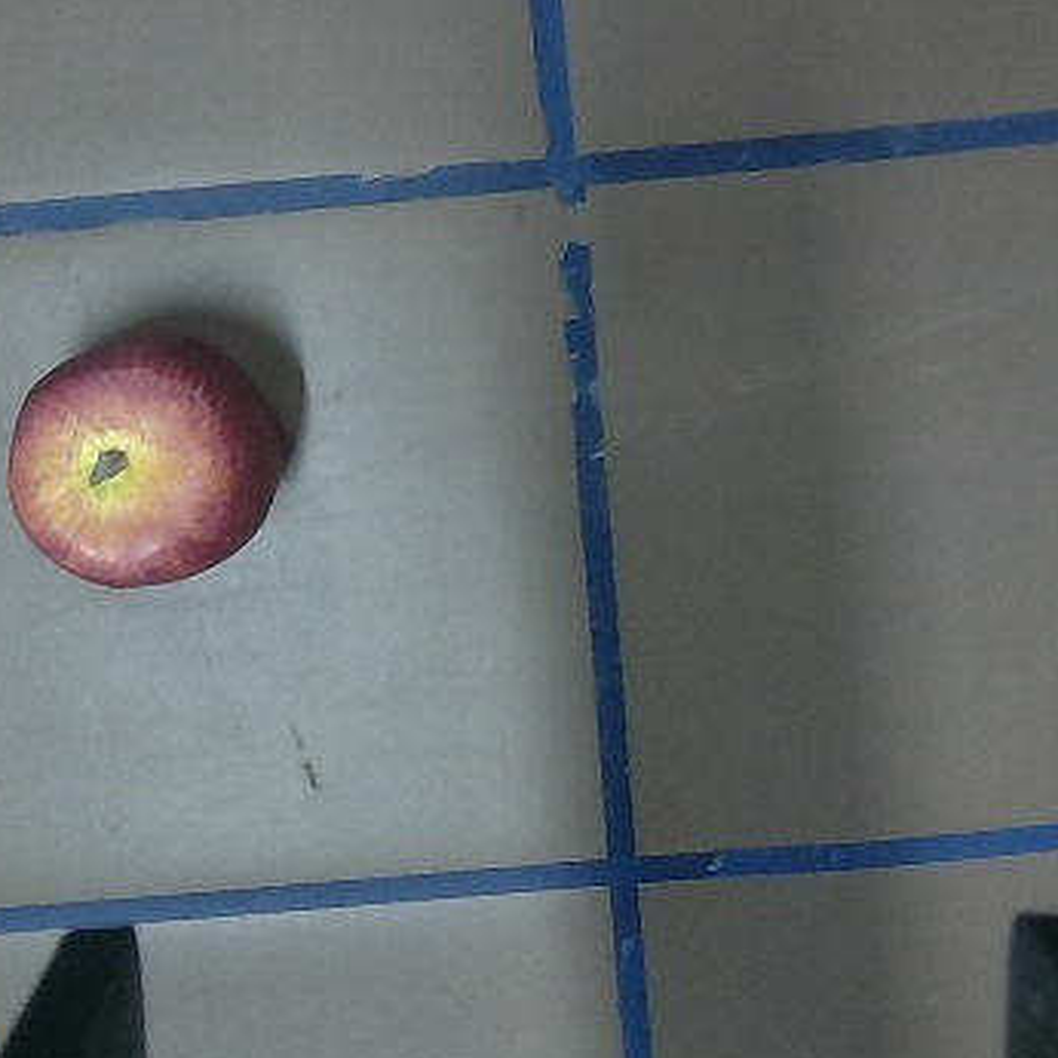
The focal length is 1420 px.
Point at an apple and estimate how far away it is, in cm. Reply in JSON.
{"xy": [145, 467], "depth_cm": 39.8}
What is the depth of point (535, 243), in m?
0.438
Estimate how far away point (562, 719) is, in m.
0.472
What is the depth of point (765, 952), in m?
0.489
